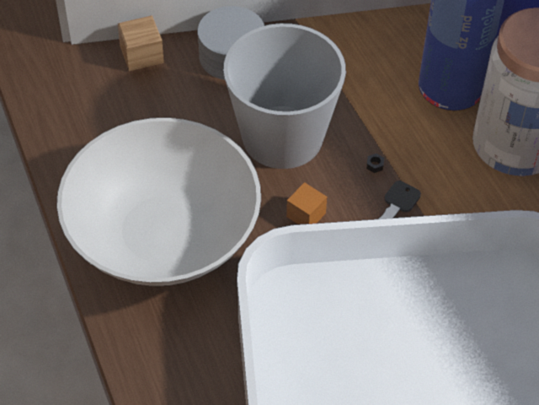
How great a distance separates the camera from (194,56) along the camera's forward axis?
3.469ft

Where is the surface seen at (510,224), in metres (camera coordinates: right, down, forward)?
(0.173, 0.016, 0.917)

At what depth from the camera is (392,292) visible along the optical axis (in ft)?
3.018

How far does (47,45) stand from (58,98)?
5.9cm

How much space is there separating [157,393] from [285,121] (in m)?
0.215

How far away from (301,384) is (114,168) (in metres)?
0.221

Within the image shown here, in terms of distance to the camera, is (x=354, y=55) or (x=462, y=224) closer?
(x=462, y=224)

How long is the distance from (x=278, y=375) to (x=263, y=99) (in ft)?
0.786

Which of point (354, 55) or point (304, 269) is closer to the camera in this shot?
point (304, 269)

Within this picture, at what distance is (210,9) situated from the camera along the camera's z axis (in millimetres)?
1058

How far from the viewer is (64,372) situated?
1800mm

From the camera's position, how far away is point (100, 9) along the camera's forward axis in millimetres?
1037

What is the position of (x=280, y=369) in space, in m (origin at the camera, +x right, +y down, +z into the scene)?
(0.007, 0.115, 0.882)

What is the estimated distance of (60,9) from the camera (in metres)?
1.034

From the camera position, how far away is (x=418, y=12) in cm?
108.9

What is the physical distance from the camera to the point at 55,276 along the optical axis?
6.213 feet

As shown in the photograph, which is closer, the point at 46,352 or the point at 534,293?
the point at 534,293
